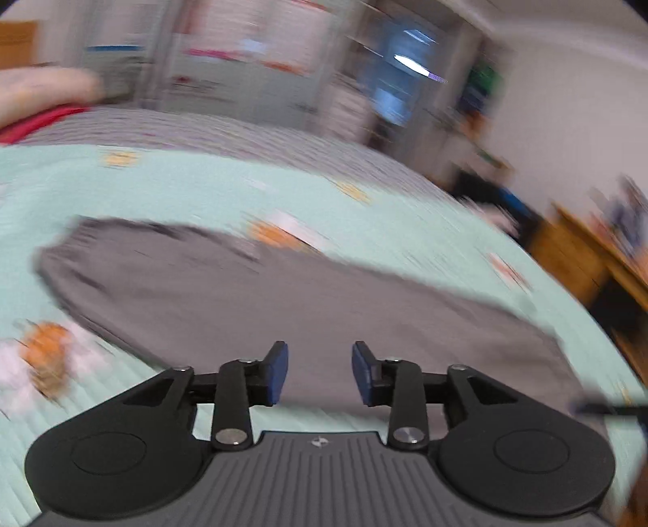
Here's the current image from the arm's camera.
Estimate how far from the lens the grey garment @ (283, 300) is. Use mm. 317 mm or so.
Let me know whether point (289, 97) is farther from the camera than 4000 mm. no
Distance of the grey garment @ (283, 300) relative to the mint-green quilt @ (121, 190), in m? Close to 0.362 m.
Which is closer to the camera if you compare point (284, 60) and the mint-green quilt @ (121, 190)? Pretty sure it's the mint-green quilt @ (121, 190).
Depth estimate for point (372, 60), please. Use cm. About 246.8 cm.
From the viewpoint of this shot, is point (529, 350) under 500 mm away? yes
